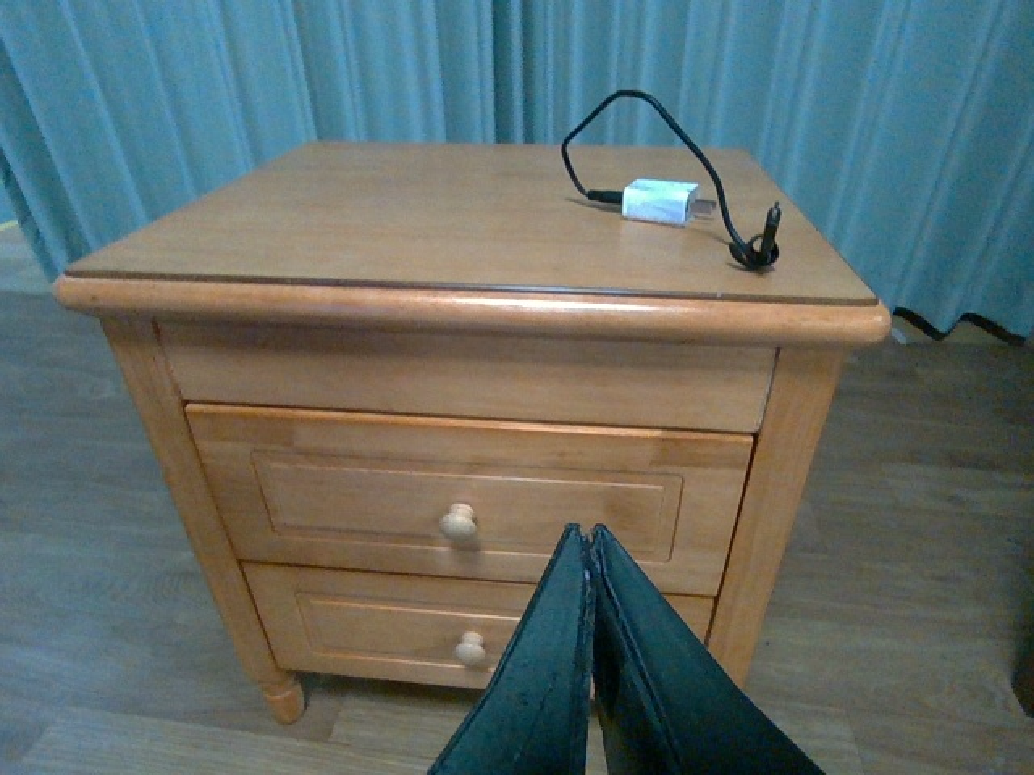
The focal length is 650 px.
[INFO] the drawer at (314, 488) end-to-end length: 37 cm.
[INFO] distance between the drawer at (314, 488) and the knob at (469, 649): 19 cm.
